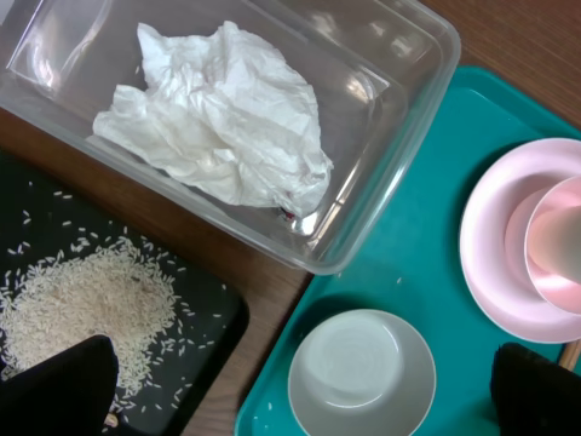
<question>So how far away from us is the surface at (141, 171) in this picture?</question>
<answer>29 cm.</answer>
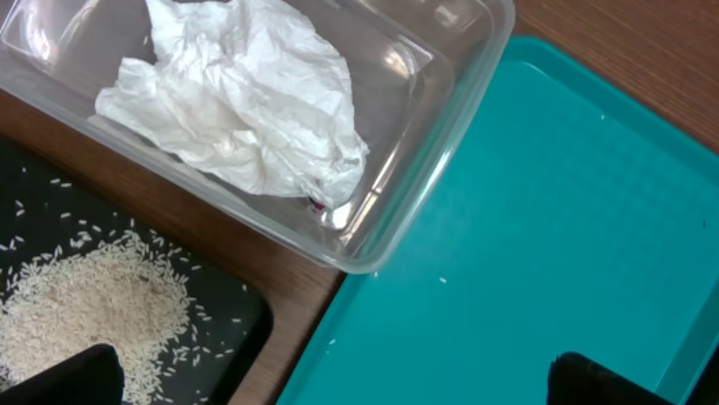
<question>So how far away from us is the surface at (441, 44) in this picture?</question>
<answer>35 cm.</answer>
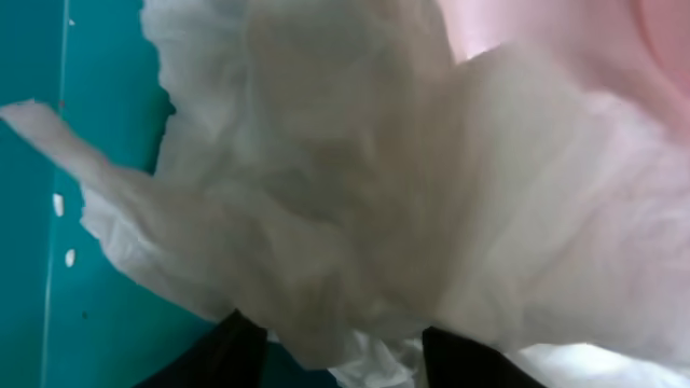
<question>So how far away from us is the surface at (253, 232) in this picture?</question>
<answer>10 cm.</answer>
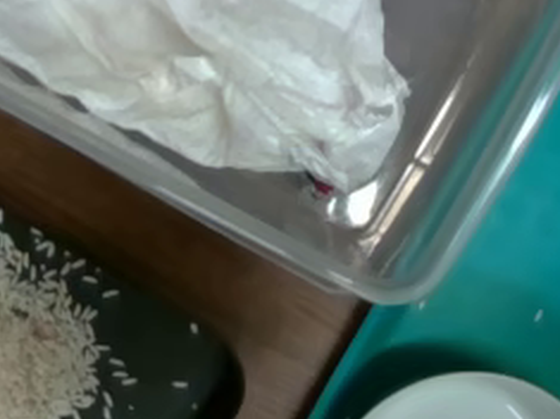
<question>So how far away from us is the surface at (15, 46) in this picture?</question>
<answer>30 cm.</answer>
